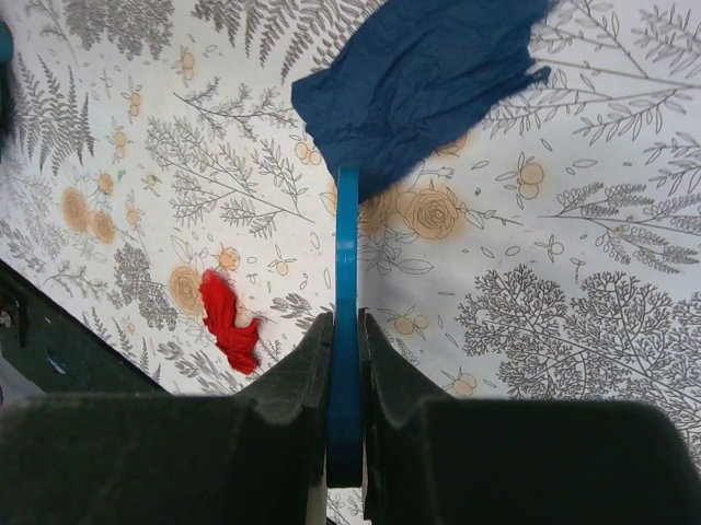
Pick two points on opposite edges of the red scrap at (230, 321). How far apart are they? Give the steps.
Physical size ~ 6.7 cm
Endpoints: (202, 282), (255, 356)
Apparent size = sqrt((255 - 202)**2 + (356 - 282)**2) = 91 px
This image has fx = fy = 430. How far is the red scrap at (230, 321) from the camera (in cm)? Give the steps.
Distance = focal length * physical size / apparent size = 430 * 6.7 / 91 = 31.7 cm
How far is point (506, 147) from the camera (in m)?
0.201
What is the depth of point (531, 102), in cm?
19.2
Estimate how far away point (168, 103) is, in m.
0.298
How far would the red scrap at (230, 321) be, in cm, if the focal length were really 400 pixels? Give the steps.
Distance = focal length * physical size / apparent size = 400 * 6.7 / 91 = 29.5 cm
